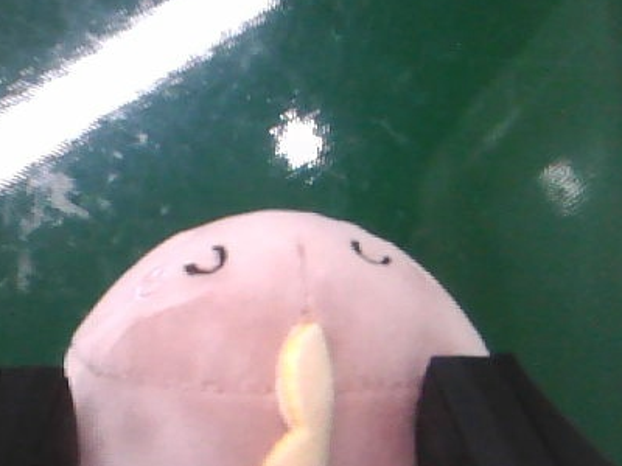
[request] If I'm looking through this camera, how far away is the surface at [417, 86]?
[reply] 8.1 in
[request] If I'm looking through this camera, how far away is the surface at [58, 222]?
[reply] 7.5 in
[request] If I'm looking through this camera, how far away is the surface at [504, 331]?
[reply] 7.6 in
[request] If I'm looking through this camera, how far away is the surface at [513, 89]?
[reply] 8.2 in
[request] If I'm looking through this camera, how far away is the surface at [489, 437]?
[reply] 3.7 in
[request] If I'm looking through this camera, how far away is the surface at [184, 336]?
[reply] 4.1 in
